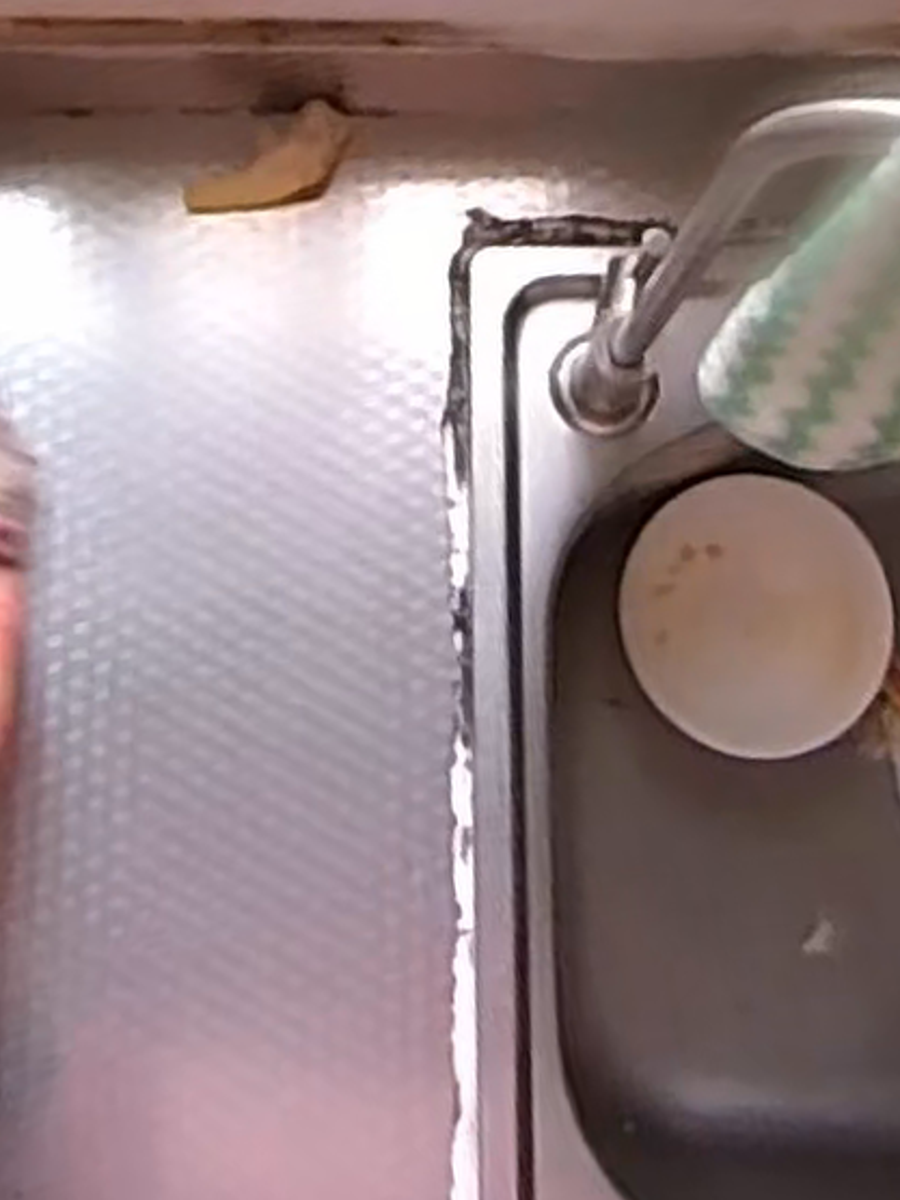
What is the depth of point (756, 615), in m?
0.723
